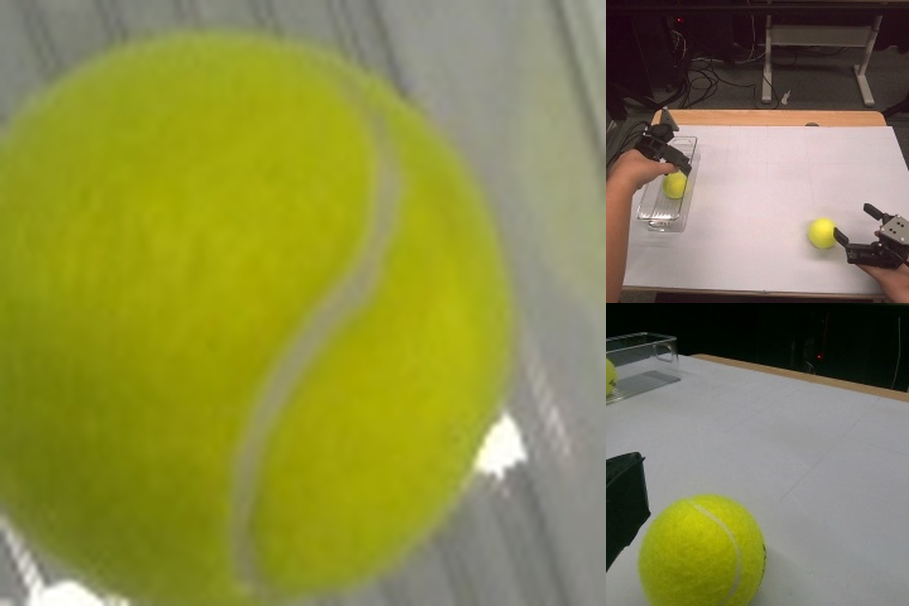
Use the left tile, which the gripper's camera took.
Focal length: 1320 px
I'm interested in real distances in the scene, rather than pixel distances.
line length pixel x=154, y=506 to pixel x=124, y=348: 1.7cm
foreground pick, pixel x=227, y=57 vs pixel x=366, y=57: pixel x=227, y=57
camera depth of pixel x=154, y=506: 13.1cm
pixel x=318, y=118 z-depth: 13.2cm
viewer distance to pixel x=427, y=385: 13.0cm
